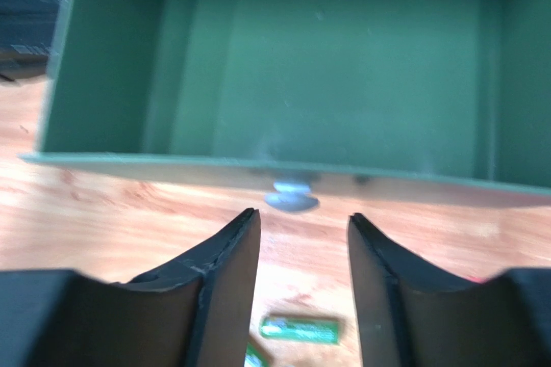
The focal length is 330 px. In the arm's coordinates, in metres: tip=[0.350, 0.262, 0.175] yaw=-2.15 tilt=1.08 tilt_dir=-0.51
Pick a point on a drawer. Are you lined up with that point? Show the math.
Drawer: pixel (321, 76)
Going straight down, the gripper lands at: (327, 234)
Error right in the image ≈ 0.008 m
Error up in the image ≈ 0.075 m
Image right, in the arm's axes = (cos(yaw), sin(yaw)) = (cos(-2.15), sin(-2.15)) = (-0.547, -0.837)
Image up, in the arm's axes = (-sin(yaw), cos(yaw)) = (0.837, -0.547)
Move = error right × image right + error up × image up = 0.008 × (-0.547, -0.837) + 0.075 × (0.837, -0.547) = (0.058, -0.048) m
Goal = tip + move = (0.350, 0.262) + (0.058, -0.048) = (0.408, 0.214) m
Length of the move = √(0.058² + (-0.048)²) = 0.075 m
Lined up (within 0.02 m)? 0.075 ≥ 0.02, so no
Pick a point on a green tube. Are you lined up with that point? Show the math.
Green tube: pixel (300, 329)
Going straight down, the gripper lands at: (327, 234)
Error right in the image ≈ -0.022 m
Error up in the image ≈ -0.079 m
Image right, in the arm's axes = (cos(yaw), sin(yaw)) = (cos(-2.15), sin(-2.15)) = (-0.547, -0.837)
Image up, in the arm's axes = (-sin(yaw), cos(yaw)) = (0.837, -0.547)
Move = error right × image right + error up × image up = -0.022 × (-0.547, -0.837) + (-0.079) × (0.837, -0.547) = (-0.054, 0.062) m
Goal = tip + move = (0.350, 0.262) + (-0.054, 0.062) = (0.296, 0.324) m
Length of the move = √((-0.054)² + 0.062²) = 0.082 m
Lined up (within 0.02 m)? 0.082 ≥ 0.02, so no
